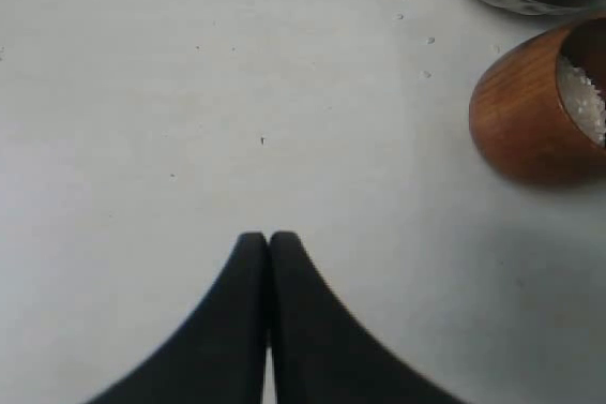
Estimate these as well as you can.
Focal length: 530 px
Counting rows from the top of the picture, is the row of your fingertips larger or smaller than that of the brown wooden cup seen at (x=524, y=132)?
Larger.
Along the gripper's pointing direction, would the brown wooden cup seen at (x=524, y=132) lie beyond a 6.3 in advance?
No.
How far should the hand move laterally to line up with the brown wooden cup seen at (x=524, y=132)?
Right 11.4 cm.
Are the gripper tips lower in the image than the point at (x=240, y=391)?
No.
